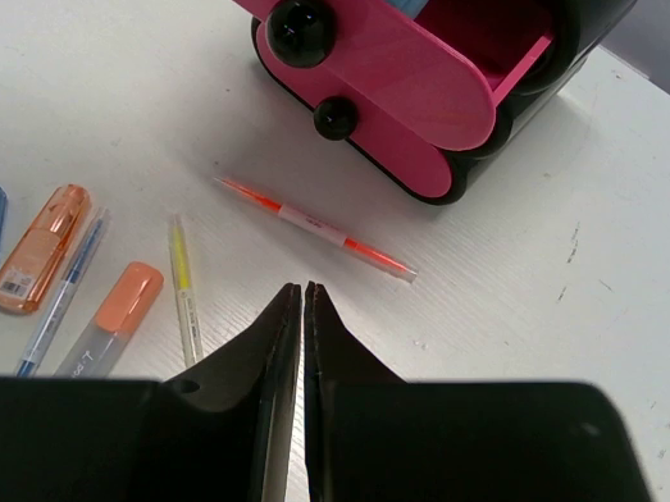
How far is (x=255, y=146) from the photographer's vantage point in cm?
36.3

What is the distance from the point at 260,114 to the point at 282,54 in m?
0.171

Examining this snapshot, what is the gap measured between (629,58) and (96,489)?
23.95 inches

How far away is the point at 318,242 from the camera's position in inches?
13.40

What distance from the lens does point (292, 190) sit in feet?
1.160

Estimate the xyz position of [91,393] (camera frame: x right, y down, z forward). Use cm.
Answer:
(-1.6, 1.0, 3.4)

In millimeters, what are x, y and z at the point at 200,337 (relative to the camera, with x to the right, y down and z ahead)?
(-80, 51, 299)

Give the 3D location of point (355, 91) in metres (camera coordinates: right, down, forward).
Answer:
(0.014, -0.106, 0.331)

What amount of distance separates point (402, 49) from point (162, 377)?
21.6cm

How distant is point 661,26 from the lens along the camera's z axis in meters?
0.474

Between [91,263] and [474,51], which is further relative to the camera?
[91,263]

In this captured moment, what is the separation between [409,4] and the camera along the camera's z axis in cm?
21.2

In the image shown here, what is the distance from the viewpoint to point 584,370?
0.340 meters

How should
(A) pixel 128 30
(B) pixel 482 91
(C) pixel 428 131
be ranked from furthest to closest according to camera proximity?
(A) pixel 128 30
(C) pixel 428 131
(B) pixel 482 91

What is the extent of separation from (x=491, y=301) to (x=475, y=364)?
1.84 inches

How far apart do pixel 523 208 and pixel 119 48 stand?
33.4 centimetres

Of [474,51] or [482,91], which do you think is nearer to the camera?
[482,91]

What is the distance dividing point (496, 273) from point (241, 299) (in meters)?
0.179

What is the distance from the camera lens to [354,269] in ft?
1.106

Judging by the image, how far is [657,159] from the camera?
17.14 inches

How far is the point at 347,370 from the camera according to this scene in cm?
8.5

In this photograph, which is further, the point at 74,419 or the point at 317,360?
the point at 317,360

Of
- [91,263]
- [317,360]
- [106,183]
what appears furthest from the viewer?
[106,183]
